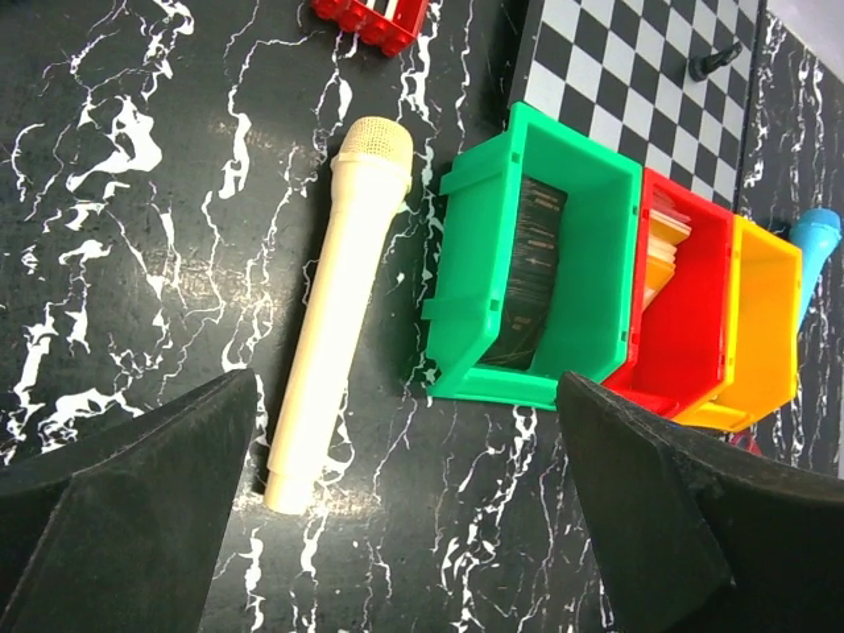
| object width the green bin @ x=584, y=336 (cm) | 13.1 |
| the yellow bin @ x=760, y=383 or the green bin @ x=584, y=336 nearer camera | green bin |
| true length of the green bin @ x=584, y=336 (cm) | 18.9 |
